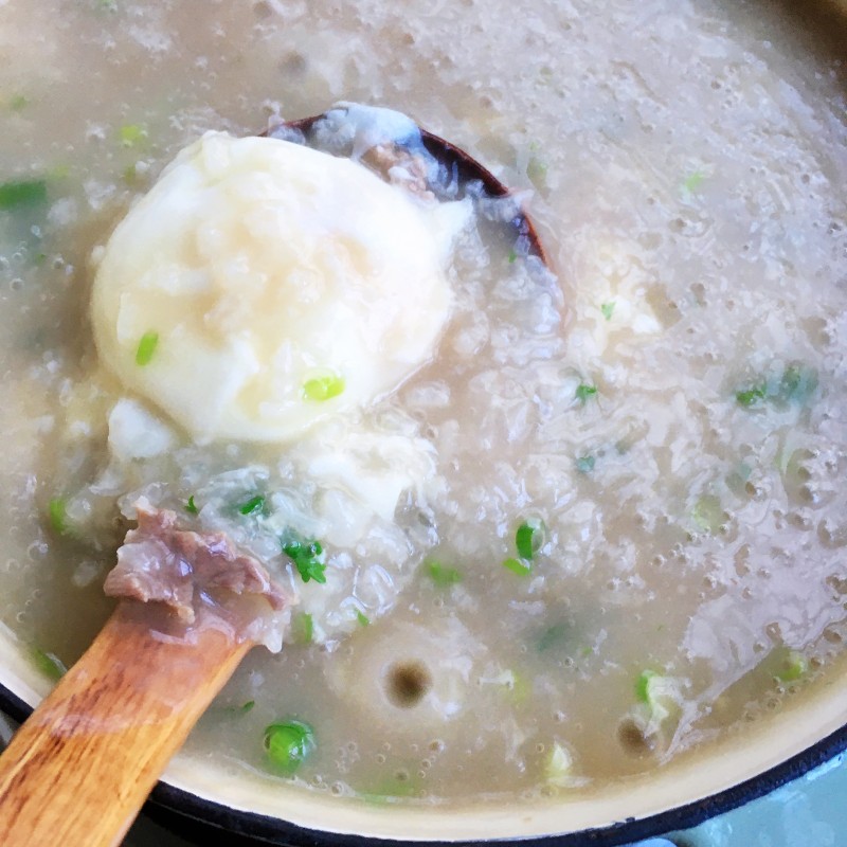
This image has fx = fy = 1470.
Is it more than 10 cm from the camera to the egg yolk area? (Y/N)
Y.
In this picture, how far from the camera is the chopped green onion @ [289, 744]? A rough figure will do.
23 cm.
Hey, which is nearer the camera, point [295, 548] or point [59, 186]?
Point [295, 548].
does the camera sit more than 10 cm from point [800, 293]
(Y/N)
Y.
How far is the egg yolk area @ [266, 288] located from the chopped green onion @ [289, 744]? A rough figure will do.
7 cm.
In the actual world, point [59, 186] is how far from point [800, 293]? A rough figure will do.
14 cm.
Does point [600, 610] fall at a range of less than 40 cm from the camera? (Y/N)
Y.
